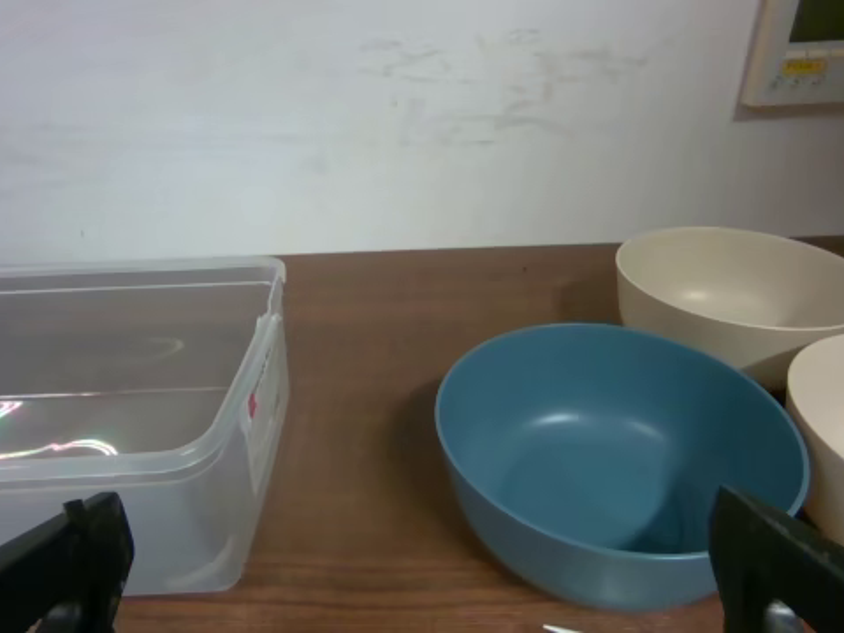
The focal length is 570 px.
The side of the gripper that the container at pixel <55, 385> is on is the left.
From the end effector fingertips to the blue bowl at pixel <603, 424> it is 28.5 centimetres.
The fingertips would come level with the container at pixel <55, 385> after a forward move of 28.1 centimetres.
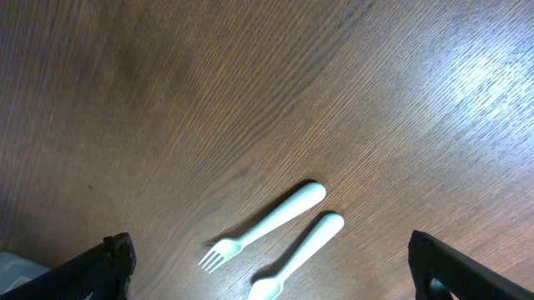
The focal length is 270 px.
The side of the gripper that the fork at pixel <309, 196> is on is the right.
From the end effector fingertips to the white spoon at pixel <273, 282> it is 23.8 centimetres.
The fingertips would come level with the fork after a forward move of 13.4 centimetres.
